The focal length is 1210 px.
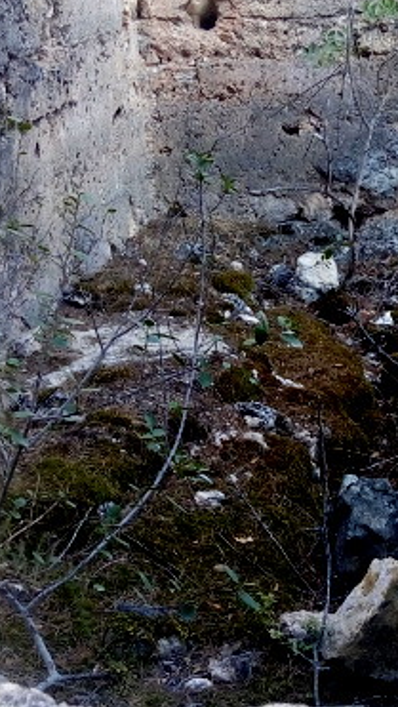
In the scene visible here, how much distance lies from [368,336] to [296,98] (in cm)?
176

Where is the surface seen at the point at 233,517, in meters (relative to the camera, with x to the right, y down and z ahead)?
(0.09, 0.41, 3.02)

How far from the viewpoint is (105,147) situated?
5.00m

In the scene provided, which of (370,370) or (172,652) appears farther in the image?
(370,370)

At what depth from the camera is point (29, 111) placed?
4033 millimetres

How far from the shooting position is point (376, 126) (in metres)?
5.61

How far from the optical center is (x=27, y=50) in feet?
13.2

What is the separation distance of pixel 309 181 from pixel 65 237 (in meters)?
1.55

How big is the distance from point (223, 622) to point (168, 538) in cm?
30

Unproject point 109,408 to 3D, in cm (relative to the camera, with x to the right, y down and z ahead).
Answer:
(-25, 15, 334)

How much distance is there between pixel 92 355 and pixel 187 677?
65.5 inches

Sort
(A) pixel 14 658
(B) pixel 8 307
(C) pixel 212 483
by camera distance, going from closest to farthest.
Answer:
(A) pixel 14 658 < (C) pixel 212 483 < (B) pixel 8 307

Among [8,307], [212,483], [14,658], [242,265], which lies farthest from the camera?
[242,265]

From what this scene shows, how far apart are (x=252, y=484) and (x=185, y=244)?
219 centimetres

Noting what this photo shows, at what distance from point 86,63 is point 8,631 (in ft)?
9.53

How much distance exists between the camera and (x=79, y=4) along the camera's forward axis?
4.66 metres

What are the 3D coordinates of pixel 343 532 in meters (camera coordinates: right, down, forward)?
(0.34, 0.42, 2.84)

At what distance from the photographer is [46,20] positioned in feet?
13.9

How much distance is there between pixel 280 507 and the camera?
10.2ft

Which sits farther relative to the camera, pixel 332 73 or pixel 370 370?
pixel 332 73

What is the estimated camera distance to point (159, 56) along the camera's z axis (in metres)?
5.69

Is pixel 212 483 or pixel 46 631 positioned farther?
pixel 212 483

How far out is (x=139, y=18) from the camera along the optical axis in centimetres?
564
